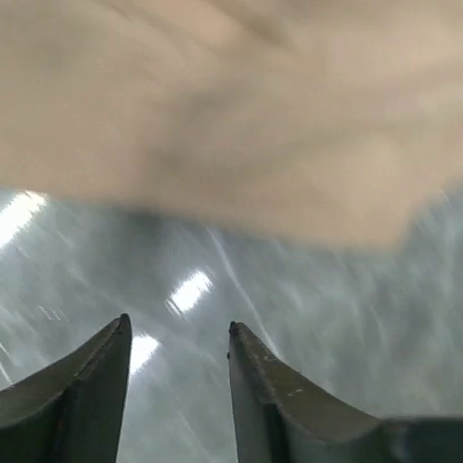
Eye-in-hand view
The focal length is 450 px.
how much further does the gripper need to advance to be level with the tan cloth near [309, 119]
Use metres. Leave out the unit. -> 0.13
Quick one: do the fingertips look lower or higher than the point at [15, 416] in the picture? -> higher
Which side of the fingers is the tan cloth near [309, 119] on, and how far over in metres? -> 0.06 to the right
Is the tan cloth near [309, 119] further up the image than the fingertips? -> yes
